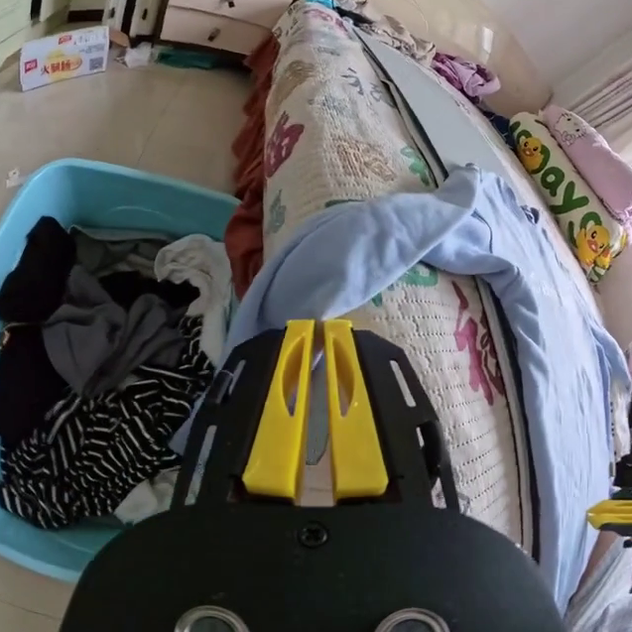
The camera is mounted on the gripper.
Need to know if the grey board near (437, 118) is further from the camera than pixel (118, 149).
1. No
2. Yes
1
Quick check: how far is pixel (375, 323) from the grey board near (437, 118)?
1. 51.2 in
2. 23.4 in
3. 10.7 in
2
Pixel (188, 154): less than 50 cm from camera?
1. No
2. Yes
1
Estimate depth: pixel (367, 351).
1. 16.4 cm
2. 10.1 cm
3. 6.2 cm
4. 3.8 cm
2
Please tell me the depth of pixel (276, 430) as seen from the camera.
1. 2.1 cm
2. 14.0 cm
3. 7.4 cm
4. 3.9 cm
3
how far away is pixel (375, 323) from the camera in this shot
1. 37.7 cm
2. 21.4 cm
2
